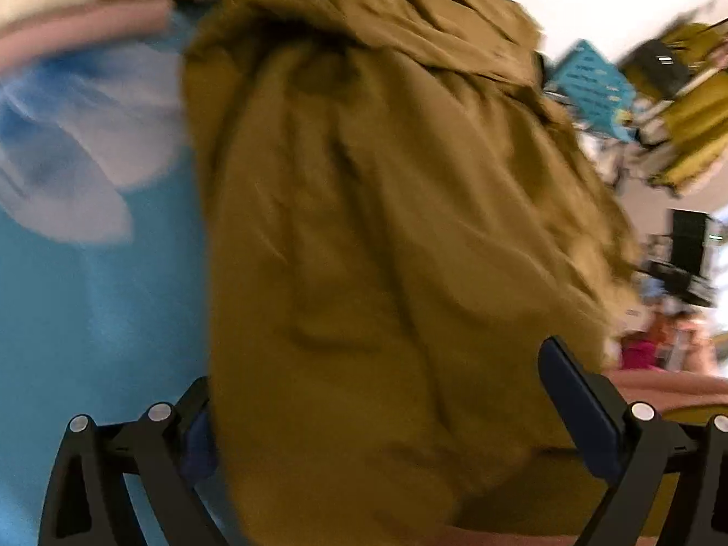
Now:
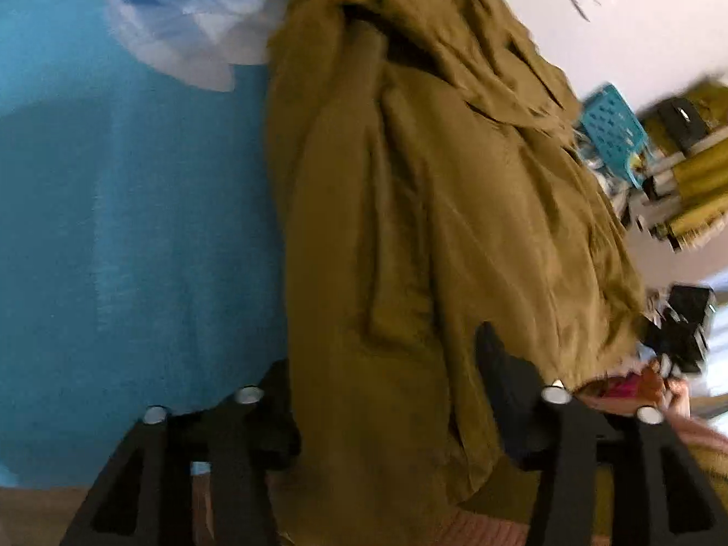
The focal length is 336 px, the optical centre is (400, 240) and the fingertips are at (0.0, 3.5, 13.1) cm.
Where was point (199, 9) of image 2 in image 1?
[74, 111]
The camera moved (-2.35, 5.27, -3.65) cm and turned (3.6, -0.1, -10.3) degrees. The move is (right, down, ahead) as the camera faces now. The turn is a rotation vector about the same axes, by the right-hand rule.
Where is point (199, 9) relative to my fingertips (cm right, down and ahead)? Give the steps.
Match in image 1: (74, 111)
Lens distortion: too large to triangulate
Depth ≈ 13.1 cm
Right of the camera ≈ -11.5 cm
Down from the camera ≈ -13.2 cm
From the fingertips = (right, down, depth) - fingertips = (-11.5, -13.2, 13.1) - (0.0, 3.5, 13.1) = (-11.5, -16.7, 0.0) cm
If I closed now, would that point be between the fingertips? no
